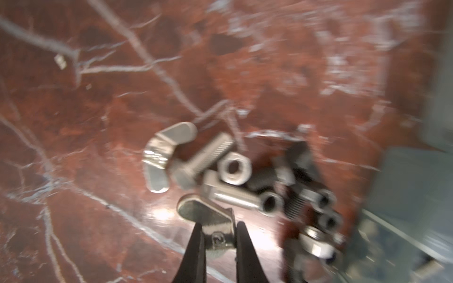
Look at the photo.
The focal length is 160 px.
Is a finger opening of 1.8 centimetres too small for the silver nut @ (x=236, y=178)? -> yep
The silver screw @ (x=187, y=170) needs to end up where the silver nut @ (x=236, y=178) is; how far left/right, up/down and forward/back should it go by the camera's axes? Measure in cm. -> right: 3.7 centimetres, down: 0.8 centimetres, forward: 1.0 centimetres
